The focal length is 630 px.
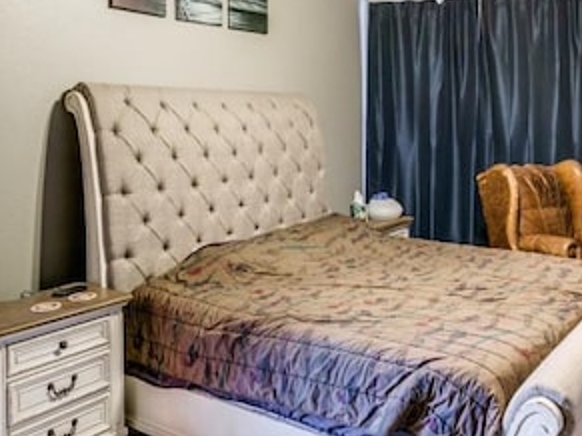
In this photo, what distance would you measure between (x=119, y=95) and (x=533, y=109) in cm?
313

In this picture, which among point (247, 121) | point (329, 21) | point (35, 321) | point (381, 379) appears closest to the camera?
point (381, 379)

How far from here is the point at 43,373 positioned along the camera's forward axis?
2.49 metres

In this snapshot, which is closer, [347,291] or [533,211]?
[347,291]

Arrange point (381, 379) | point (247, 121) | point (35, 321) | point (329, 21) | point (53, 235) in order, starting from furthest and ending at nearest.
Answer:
point (329, 21) > point (247, 121) > point (53, 235) > point (35, 321) > point (381, 379)

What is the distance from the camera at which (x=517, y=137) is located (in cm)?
472

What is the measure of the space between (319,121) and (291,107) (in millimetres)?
571

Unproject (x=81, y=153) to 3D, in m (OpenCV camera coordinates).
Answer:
(-0.96, -0.31, 2.96)

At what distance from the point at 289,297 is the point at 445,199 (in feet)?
8.95

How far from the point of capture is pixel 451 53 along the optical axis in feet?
15.9

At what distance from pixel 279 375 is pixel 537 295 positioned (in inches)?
43.4

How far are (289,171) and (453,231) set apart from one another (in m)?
1.71

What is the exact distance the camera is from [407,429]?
1939 mm

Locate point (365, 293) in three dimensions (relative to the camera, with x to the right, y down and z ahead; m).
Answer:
(0.31, 0.30, 2.67)

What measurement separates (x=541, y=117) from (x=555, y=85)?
0.86 feet

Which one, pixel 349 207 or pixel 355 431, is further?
pixel 349 207

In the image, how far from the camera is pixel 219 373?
244cm

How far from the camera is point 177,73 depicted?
354 cm

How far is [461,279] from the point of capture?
9.38 ft

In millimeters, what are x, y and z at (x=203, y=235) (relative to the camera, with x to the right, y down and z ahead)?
(-442, 73, 3325)

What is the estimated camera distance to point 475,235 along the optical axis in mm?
4934

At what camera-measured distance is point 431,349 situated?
2003 millimetres

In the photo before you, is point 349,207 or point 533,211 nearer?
point 533,211
